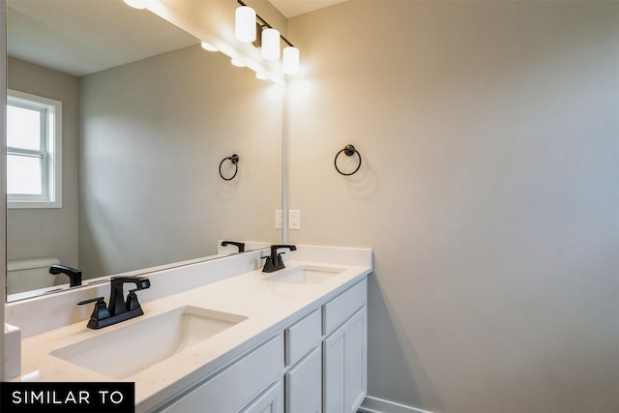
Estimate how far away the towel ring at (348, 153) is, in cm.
193.2
